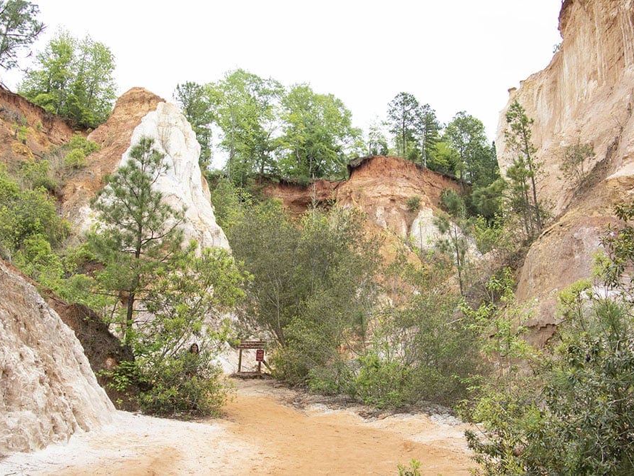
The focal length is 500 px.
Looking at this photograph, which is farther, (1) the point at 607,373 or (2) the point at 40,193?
(2) the point at 40,193

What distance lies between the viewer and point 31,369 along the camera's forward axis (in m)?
6.18

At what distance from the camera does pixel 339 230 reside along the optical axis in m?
18.8

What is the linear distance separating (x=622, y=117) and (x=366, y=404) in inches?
495

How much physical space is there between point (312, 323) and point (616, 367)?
1172 centimetres

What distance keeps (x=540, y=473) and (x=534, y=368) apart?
2.07 metres

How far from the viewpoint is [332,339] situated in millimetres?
14658

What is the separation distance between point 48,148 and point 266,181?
1563 centimetres

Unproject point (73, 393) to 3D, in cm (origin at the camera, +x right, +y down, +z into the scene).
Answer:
(-342, 218, 689)

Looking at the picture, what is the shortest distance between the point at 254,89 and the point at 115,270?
34.5 m

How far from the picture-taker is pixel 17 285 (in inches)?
281

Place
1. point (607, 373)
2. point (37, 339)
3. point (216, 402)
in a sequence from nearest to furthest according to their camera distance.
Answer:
point (607, 373) < point (37, 339) < point (216, 402)

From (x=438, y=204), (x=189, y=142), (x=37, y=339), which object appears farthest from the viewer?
(x=438, y=204)

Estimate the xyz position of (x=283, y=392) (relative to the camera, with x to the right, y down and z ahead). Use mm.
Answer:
(-1023, 4704, 15111)

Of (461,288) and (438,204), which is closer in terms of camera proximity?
(461,288)

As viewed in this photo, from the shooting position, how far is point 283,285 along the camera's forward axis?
18036 millimetres

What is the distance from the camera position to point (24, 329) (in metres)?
6.65

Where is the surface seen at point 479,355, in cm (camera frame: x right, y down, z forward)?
(401, 290, 1240)

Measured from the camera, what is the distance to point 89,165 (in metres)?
26.8

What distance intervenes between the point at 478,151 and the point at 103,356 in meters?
35.7

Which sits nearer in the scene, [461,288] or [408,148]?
[461,288]

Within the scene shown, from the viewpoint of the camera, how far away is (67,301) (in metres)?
11.2

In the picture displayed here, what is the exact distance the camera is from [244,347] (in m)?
17.9
